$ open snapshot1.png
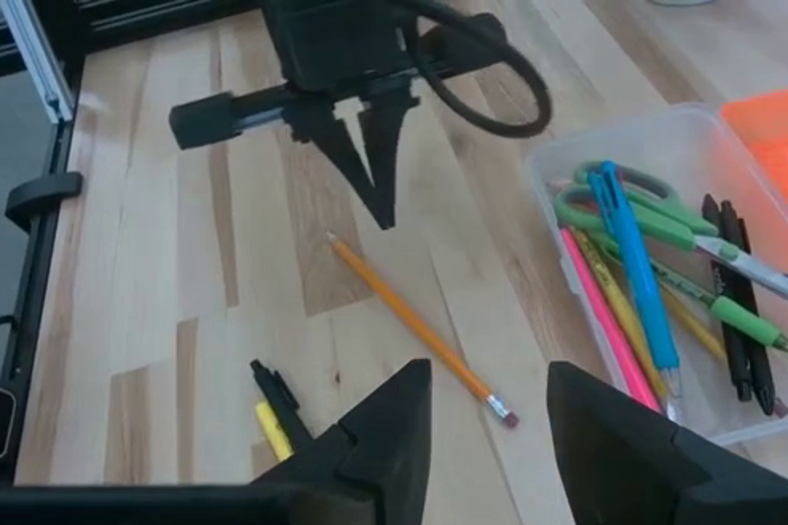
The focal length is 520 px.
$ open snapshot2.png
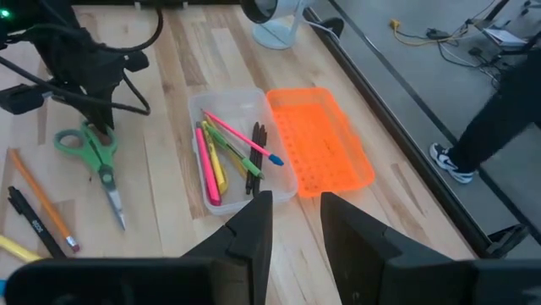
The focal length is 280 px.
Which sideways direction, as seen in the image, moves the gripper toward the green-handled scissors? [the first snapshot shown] right
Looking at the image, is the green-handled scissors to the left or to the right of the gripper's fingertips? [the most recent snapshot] left
